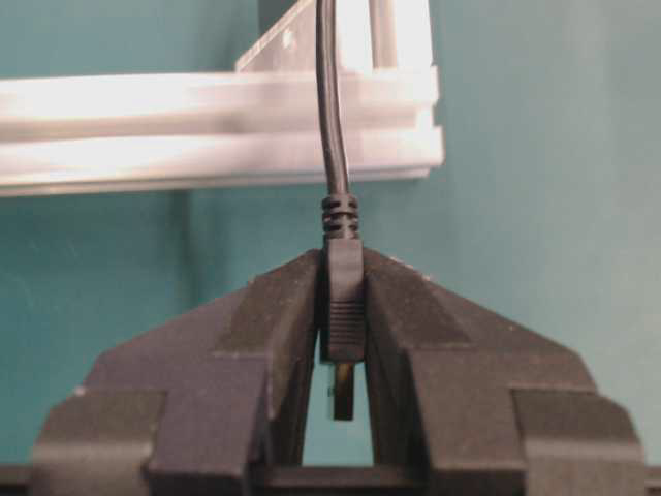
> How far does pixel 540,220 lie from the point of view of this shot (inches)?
8.7
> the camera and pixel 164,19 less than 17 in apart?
Yes.
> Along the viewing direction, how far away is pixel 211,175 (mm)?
192
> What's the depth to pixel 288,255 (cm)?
21.4
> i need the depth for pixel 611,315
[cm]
22.2
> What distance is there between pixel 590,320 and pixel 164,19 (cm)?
17.4
